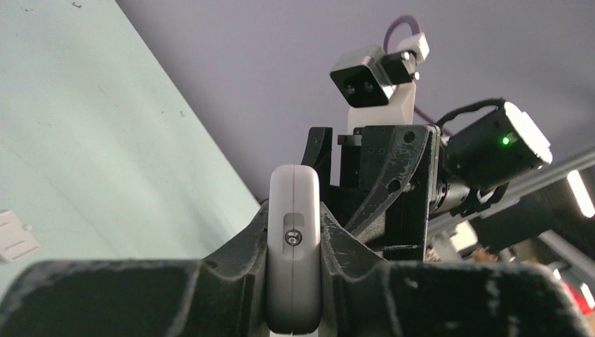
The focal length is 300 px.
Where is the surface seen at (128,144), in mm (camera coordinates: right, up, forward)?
(-291, 42, 510)

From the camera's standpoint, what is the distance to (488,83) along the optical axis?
2.359 ft

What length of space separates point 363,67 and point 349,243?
0.165 metres

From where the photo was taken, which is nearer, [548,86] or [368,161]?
[368,161]

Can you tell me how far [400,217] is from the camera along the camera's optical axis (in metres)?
0.204

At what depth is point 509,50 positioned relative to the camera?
0.692m

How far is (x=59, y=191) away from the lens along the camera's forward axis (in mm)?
366

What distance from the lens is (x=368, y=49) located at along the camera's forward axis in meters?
0.229

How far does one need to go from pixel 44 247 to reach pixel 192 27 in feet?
2.051

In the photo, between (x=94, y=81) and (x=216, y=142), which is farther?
(x=216, y=142)

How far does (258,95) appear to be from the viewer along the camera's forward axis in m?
0.794

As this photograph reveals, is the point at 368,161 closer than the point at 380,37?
Yes

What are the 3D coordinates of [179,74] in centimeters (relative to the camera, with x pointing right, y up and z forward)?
(-31.9, 25.1, 80.1)

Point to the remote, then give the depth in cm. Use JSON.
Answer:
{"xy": [295, 203], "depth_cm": 9.5}

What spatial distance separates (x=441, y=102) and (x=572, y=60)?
290 mm

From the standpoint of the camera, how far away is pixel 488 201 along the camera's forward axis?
307mm

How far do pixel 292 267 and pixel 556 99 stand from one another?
89.6 centimetres

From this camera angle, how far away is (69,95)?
451 millimetres
